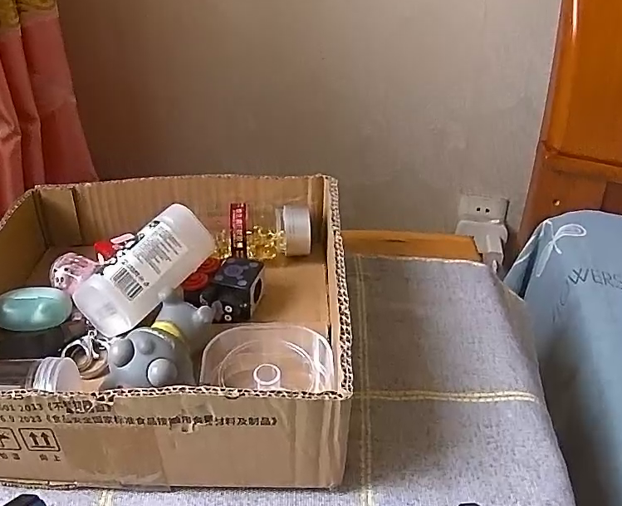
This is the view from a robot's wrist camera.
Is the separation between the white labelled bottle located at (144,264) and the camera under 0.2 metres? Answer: No.
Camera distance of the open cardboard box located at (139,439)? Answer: 29.3 centimetres, roughly.
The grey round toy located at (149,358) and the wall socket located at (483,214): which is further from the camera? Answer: The wall socket is further away.
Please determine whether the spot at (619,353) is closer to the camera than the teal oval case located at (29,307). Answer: No.
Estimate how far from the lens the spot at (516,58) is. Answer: Somewhere near 90.9 centimetres.
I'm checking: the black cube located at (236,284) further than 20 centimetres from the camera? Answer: Yes.
